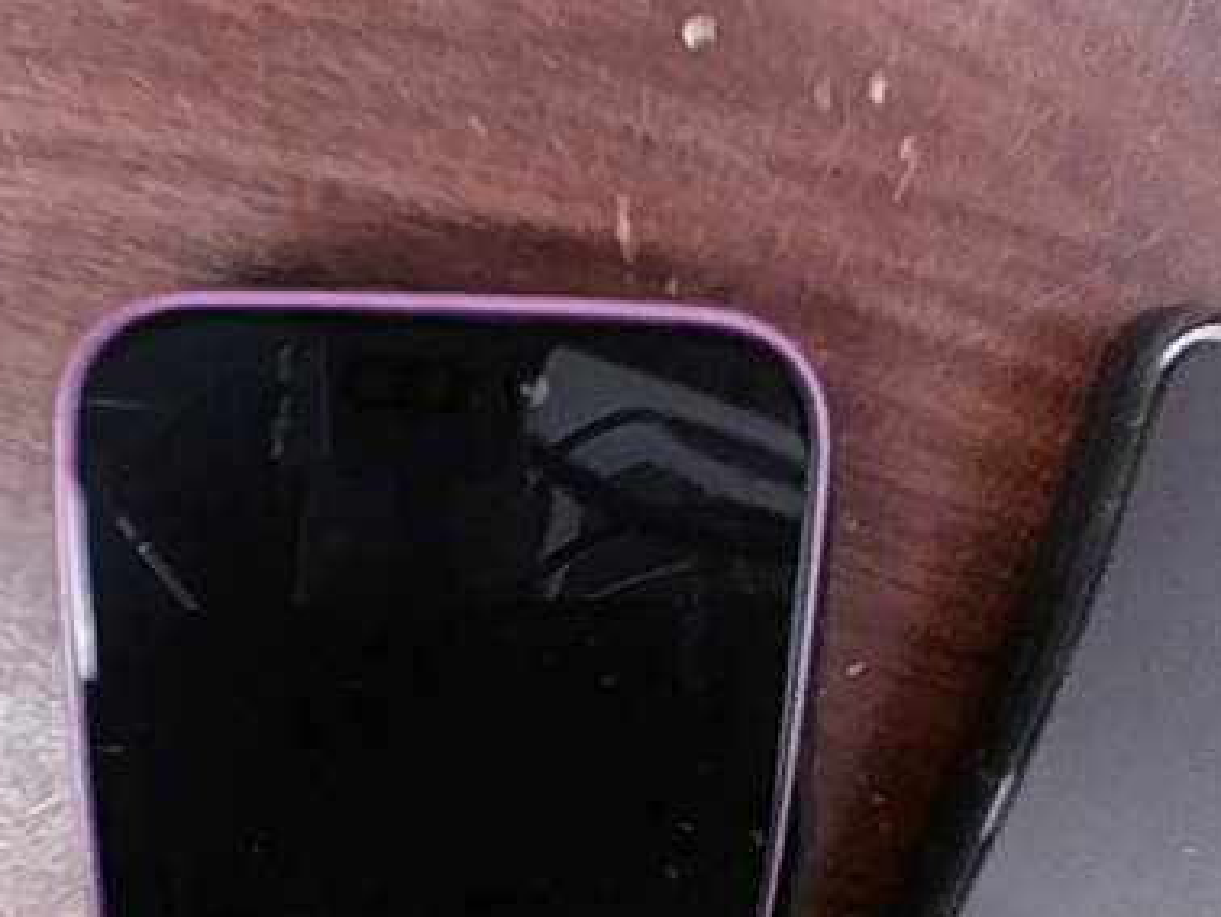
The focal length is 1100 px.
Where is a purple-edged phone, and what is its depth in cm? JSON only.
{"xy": [440, 576], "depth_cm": 9.7}
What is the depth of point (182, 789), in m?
0.099
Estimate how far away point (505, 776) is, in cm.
10.0
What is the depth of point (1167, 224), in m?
0.115
